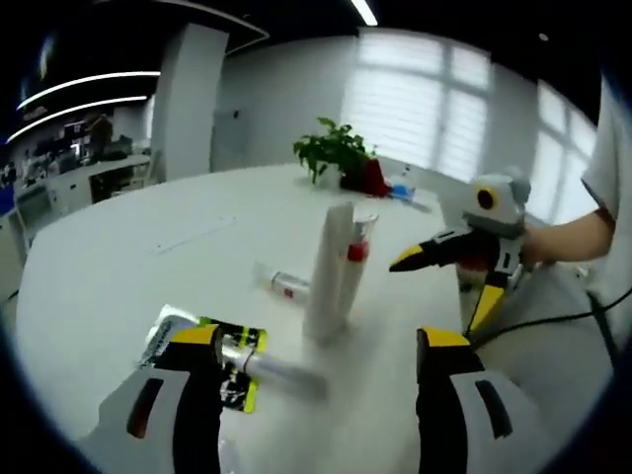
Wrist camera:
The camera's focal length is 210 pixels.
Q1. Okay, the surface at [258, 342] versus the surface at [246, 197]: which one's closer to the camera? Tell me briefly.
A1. Should be the surface at [258, 342].

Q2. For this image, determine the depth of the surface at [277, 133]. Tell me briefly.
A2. Around 107.7 in.

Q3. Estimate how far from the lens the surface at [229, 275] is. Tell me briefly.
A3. 13.5 in.

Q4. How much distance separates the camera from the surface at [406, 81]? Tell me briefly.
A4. Around 71.3 in.

